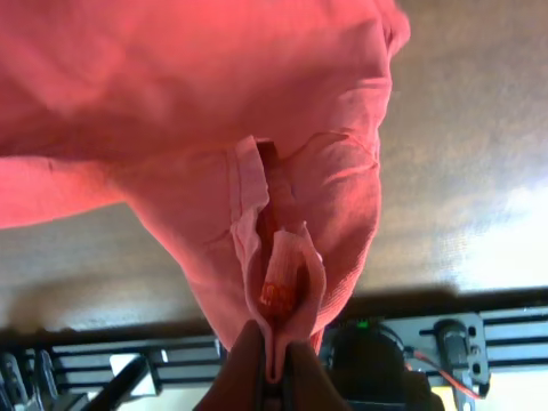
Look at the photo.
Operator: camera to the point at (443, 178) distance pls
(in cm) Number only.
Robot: 32.5
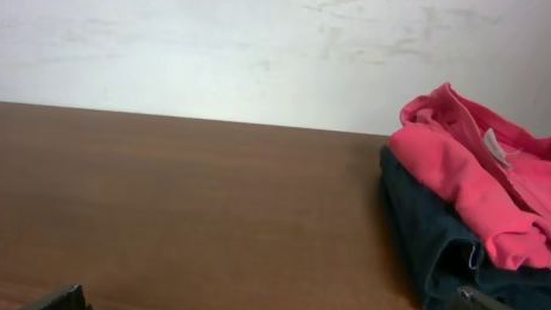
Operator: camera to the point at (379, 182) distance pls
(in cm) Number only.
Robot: 49.4
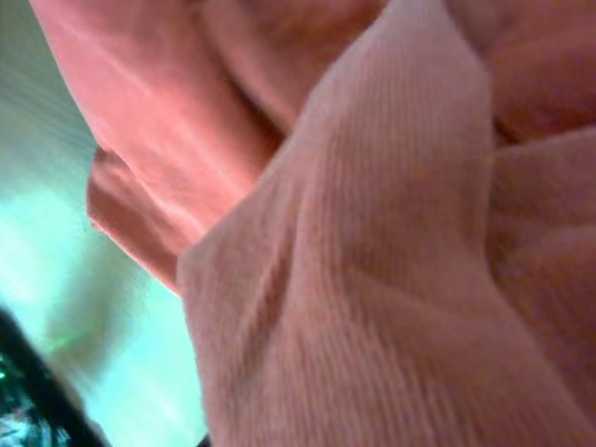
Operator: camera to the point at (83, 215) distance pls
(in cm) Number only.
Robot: 32.1
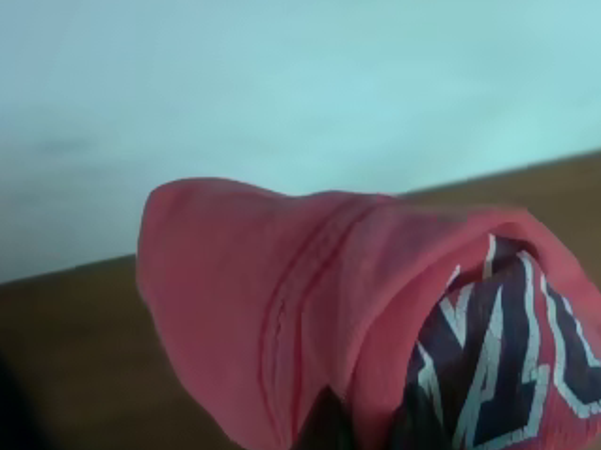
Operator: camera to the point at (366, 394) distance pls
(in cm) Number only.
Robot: 8.5
